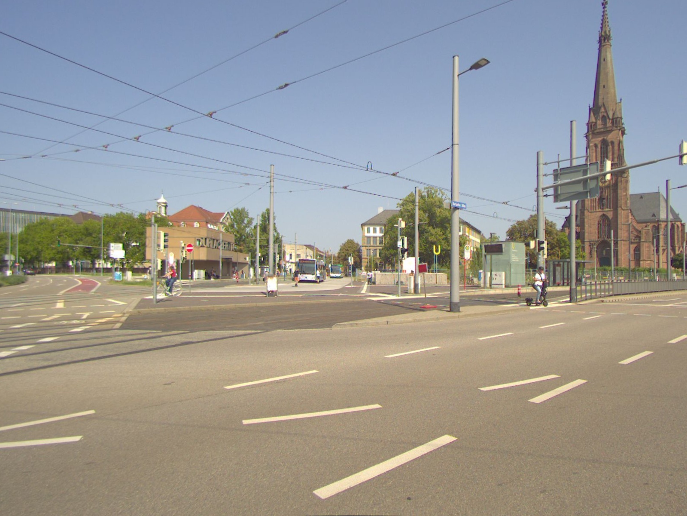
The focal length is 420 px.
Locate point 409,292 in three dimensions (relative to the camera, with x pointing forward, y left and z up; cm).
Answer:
(2767, -434, -218)

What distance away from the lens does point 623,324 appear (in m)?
10.9

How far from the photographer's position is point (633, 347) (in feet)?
25.1

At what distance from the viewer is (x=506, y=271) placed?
127 feet

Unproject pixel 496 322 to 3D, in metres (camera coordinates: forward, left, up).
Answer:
(11.82, -4.33, -1.75)

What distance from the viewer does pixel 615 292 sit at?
2566 centimetres

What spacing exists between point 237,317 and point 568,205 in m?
17.6

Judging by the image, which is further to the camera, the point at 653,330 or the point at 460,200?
the point at 460,200

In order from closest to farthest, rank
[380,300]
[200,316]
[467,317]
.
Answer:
[467,317] → [200,316] → [380,300]

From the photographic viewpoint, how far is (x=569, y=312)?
14.2 metres

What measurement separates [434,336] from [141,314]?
10092 mm

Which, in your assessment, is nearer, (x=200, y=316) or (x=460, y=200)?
(x=200, y=316)

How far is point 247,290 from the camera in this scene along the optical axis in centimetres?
2907

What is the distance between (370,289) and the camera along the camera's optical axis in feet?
95.1

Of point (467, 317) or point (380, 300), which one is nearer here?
point (467, 317)

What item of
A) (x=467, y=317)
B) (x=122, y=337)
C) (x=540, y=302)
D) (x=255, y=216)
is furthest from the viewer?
(x=255, y=216)

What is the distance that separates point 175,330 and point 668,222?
39472mm

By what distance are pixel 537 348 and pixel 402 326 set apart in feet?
13.1

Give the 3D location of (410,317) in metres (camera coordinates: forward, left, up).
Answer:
(12.91, -2.05, -1.74)

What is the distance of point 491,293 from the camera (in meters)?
29.4

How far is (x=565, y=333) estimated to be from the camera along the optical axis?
31.0 feet

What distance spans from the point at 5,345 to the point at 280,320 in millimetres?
6345

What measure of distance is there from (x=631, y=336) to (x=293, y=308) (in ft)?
36.8
